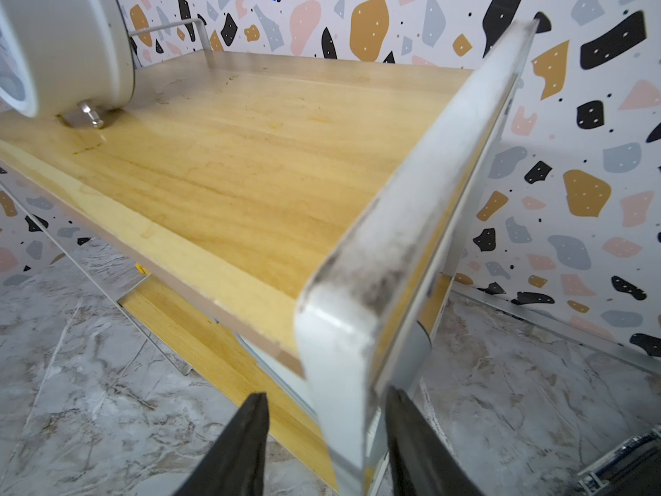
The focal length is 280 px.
### Is point (45, 98) nearer than 6 cm to the camera or not? (Y/N)
N

### Distance from camera: which is greater, point (555, 440) or point (90, 67)?
point (555, 440)

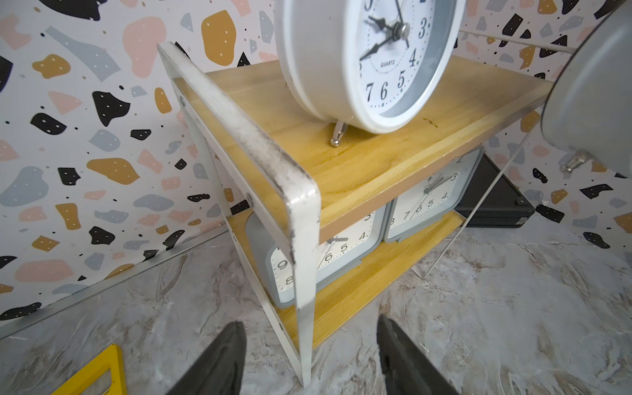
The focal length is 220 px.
### Is point (548, 149) nearer than 20 cm to the camera or not? (Y/N)
N

### Distance from camera: which is greater, point (65, 63) or point (366, 346)?
point (366, 346)

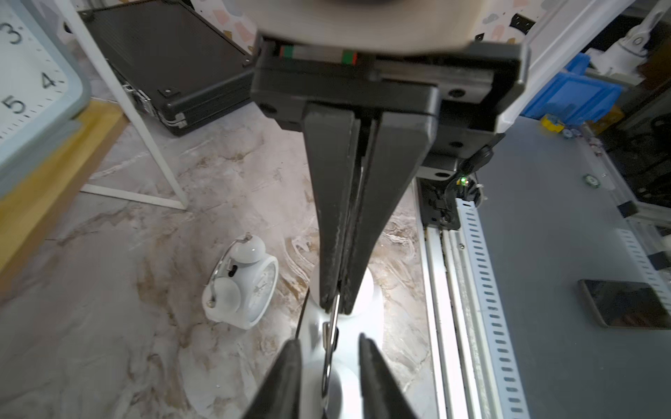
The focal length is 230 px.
### Is point (98, 118) nearer than 8 cm to the camera or not? (Y/N)
N

### Distance from camera: which is greater, point (497, 331) or point (380, 332)?
point (497, 331)

